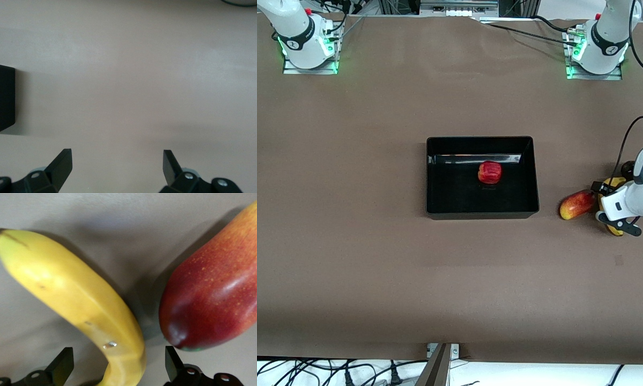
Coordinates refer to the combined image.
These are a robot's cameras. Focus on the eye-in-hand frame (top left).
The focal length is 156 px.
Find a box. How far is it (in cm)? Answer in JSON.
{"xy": [6, 99], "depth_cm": 54.1}
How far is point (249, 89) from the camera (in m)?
0.61
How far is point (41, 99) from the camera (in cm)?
59.8
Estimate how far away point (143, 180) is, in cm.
64.3
